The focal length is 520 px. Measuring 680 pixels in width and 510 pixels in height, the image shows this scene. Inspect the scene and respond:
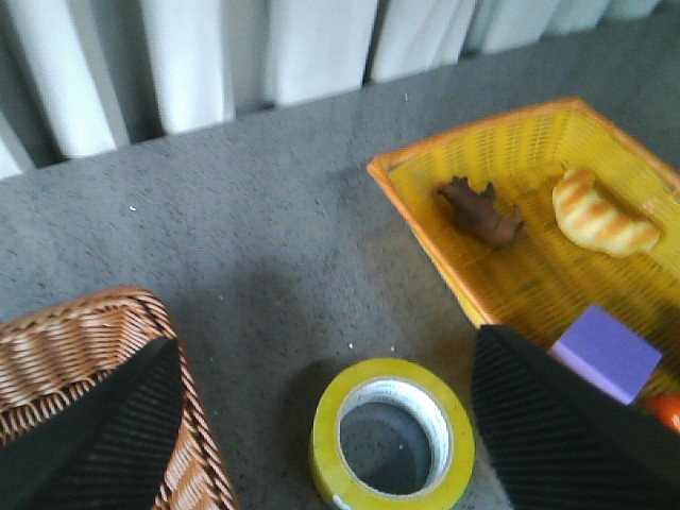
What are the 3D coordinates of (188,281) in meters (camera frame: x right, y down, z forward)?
(-0.137, 0.045, 0.472)

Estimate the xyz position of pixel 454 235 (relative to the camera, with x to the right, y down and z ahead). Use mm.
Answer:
(114, 4, 521)

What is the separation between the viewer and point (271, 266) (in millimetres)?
492

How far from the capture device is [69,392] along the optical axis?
0.387 metres

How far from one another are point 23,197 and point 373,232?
1.122ft

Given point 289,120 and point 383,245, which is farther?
point 289,120

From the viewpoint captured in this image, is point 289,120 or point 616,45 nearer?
point 289,120

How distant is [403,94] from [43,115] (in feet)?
1.310

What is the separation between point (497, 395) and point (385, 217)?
441mm

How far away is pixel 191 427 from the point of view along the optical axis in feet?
1.080

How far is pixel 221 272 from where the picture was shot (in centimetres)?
48.1

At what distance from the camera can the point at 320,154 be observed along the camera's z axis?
22.98 inches

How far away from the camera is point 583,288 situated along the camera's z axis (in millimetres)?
497

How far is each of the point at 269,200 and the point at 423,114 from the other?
0.749 ft

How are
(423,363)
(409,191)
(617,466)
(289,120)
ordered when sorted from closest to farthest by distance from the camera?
1. (617,466)
2. (423,363)
3. (409,191)
4. (289,120)

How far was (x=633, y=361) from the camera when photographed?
38.7cm

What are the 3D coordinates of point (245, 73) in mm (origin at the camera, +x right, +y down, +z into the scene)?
(-105, -175, 579)

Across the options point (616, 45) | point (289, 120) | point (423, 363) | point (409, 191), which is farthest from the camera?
point (616, 45)

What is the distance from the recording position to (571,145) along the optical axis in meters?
0.577

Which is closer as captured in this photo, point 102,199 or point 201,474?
point 201,474

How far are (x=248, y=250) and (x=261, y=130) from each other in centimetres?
16.7

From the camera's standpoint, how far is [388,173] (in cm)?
49.2

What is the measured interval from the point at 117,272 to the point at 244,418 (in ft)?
0.585
